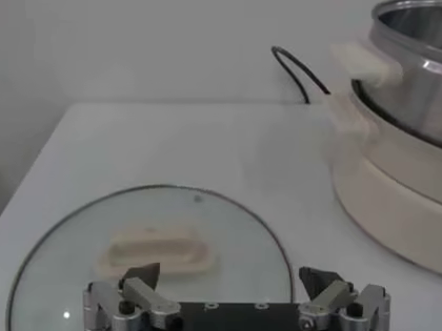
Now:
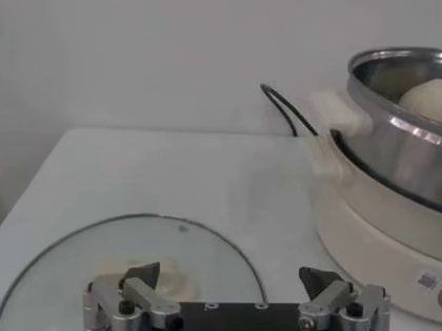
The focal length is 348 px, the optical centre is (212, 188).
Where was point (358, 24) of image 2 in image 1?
out of view
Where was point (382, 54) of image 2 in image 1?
[407, 3]
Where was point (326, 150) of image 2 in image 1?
[349, 107]
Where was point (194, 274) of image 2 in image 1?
[212, 243]
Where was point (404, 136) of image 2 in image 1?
[438, 80]
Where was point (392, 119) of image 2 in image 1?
[425, 63]
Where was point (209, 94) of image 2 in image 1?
[217, 60]
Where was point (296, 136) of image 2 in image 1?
[308, 102]
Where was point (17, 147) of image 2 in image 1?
[20, 126]
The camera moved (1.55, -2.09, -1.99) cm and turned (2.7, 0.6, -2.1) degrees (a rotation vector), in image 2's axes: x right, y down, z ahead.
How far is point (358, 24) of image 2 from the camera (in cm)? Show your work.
Match in image 1: out of view, so can't triangulate
Depth by eye ≈ 57.7 cm
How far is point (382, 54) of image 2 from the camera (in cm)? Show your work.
Match in image 1: (407, 3)
Lens distortion: small
With the camera's turn undone = (407, 3) rotated by (-2.7, -0.6, 2.1) degrees = (404, 31)
Shift in y = 31 - 54 = -23 px
Pixels from centre = 31 - 188 = -157 px
Depth = (focal length * move down - pixels from centre * move ahead) / shift = (348 * (-2.09) - (-157) * (-1.99)) / (-23) = (-727.32 - 312.43) / (-23) = -1039.75 / (-23) = 45.2 cm
